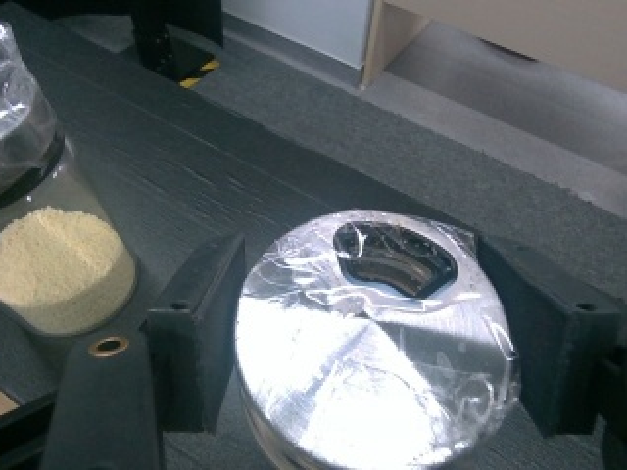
The point at x=430, y=324 is at a depth of 0.08 m.
The camera is separated from the point at x=569, y=130 by 1.68 m.
The distance from the camera to the point at x=287, y=124 exceeds that to the point at x=618, y=371 by 1.56 m.
The point at x=375, y=149 appears at a camera distance of 1.58 m.
